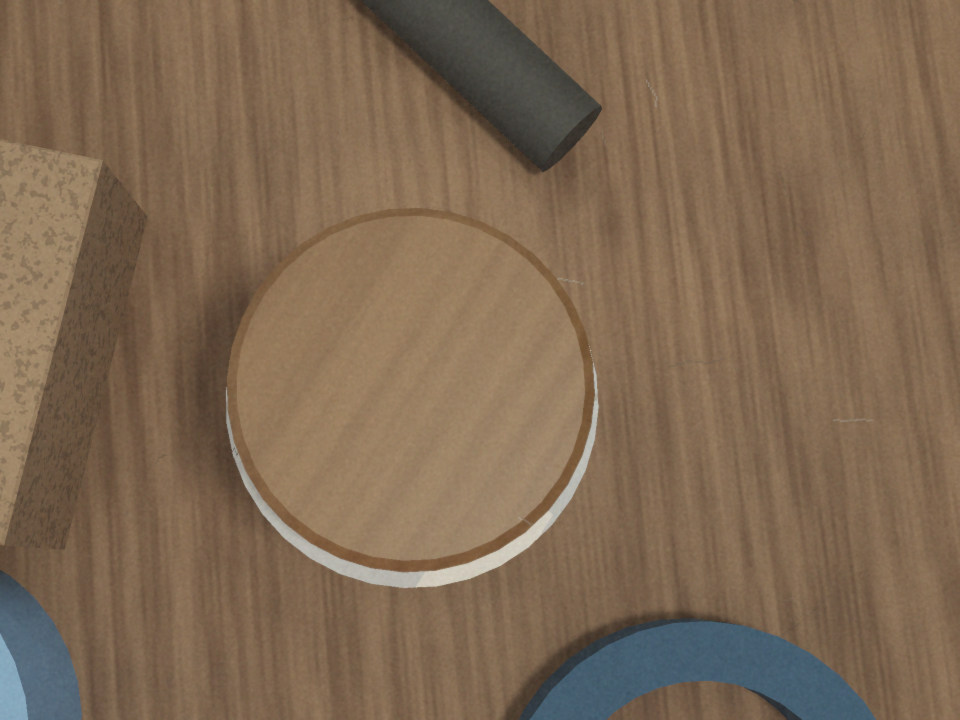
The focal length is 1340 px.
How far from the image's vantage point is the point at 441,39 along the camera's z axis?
1.225ft

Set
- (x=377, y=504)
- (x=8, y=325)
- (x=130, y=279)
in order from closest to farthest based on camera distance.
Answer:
1. (x=377, y=504)
2. (x=8, y=325)
3. (x=130, y=279)

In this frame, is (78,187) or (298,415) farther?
(78,187)

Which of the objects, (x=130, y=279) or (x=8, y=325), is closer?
(x=8, y=325)

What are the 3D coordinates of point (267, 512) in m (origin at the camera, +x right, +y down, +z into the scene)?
(-0.040, 0.028, 0.250)

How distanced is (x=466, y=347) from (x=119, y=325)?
0.567ft

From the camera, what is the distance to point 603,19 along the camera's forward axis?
1.314 feet

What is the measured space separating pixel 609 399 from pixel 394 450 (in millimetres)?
158

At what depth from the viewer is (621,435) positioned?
1.250 ft

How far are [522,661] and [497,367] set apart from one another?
157 mm

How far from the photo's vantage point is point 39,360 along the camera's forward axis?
323 millimetres

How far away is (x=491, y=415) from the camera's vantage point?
23.5 centimetres

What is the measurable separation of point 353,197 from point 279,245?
0.084ft

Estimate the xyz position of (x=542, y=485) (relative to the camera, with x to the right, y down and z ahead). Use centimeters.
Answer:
(1.1, 2.2, 23.4)

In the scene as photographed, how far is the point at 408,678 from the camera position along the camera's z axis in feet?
1.209

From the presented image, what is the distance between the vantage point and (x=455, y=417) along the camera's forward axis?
0.771ft

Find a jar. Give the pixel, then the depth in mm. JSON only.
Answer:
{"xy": [411, 398], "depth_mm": 235}

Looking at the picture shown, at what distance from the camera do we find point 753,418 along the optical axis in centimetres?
38.3
